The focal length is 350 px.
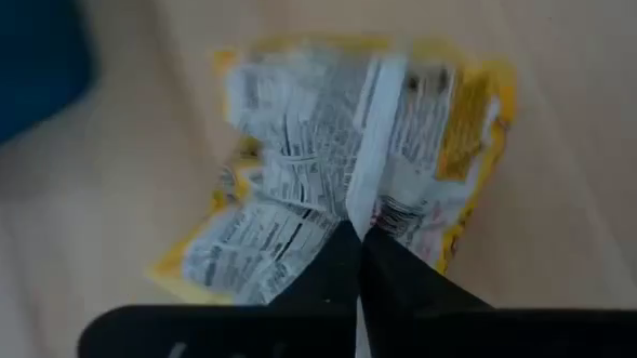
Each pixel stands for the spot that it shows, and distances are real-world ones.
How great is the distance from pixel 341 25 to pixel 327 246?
0.115 metres

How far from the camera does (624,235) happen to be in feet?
0.440

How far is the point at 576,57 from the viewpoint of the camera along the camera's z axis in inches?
5.53

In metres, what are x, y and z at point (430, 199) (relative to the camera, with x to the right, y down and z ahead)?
(0.038, 0.007, 0.117)

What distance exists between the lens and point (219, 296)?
129 millimetres

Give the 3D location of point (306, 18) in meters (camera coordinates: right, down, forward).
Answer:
(-0.006, -0.075, 0.165)

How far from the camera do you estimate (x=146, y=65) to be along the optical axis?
18.5cm

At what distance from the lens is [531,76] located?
144mm

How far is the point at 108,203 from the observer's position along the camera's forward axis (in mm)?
188

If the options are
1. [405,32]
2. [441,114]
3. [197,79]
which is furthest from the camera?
[197,79]

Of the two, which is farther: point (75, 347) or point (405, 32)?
point (75, 347)

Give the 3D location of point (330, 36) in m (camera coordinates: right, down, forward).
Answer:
(0.006, -0.066, 0.163)

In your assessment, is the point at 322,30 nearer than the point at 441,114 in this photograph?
No

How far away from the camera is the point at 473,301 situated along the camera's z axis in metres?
0.060

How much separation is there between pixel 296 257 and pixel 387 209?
3.5 cm

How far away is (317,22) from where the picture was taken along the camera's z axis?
0.538 feet

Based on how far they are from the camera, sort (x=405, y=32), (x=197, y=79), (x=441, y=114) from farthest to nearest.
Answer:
1. (x=197, y=79)
2. (x=405, y=32)
3. (x=441, y=114)

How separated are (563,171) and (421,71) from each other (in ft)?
0.258

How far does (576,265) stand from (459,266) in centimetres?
4.6

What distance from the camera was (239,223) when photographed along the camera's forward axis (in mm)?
134

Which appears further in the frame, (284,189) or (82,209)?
(82,209)

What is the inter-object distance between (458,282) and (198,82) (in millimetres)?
156

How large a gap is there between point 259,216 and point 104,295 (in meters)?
0.119
